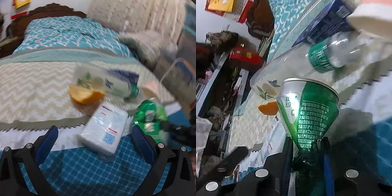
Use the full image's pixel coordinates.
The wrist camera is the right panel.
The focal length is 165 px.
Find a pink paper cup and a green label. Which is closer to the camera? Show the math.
Pink paper cup: at (391, 5), depth: about 9.4 cm
Green label: at (327, 53), depth: about 17.1 cm
Comparison: 9.4 < 17.1
Closer to the camera: pink paper cup
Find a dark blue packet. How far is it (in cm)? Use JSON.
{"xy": [327, 21], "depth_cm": 18.6}
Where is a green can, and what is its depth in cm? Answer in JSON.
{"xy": [309, 114], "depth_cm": 11.5}
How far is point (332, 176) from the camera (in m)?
0.074
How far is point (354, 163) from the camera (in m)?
0.130
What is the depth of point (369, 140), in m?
0.126
